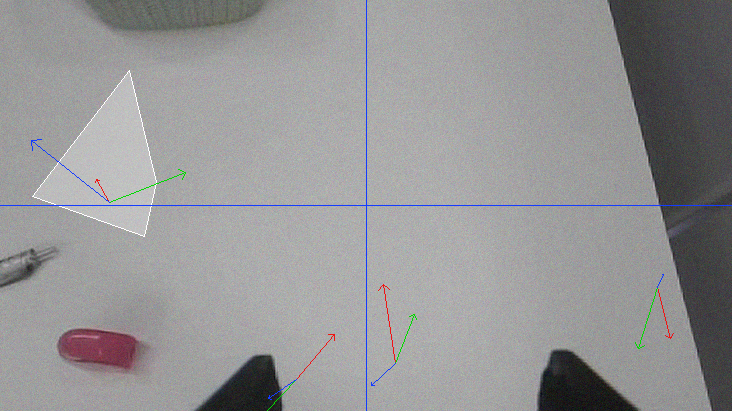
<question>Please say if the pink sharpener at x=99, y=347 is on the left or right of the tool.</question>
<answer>Left</answer>
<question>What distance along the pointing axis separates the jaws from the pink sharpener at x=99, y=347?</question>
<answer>Approx. 8.1 inches</answer>
